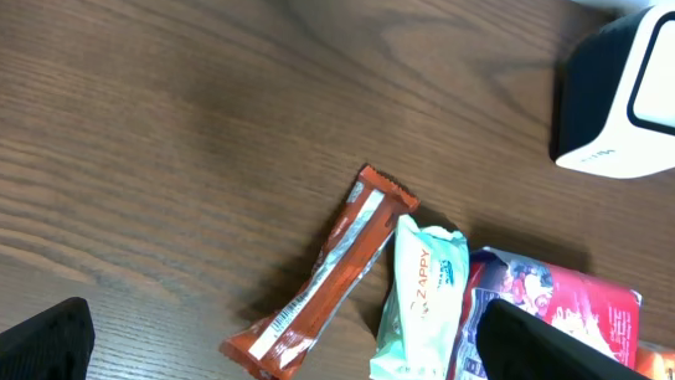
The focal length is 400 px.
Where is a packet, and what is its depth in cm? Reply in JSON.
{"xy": [269, 349], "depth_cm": 25.4}
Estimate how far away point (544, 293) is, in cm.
27.5
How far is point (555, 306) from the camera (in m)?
0.27
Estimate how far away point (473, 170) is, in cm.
34.2
